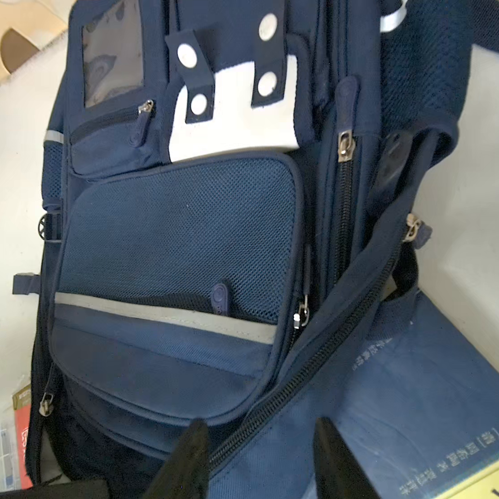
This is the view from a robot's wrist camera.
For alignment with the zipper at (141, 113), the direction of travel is left.
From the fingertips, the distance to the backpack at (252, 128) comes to 6.6 inches.
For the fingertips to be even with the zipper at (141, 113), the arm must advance 8.3 inches.
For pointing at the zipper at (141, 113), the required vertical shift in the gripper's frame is up.
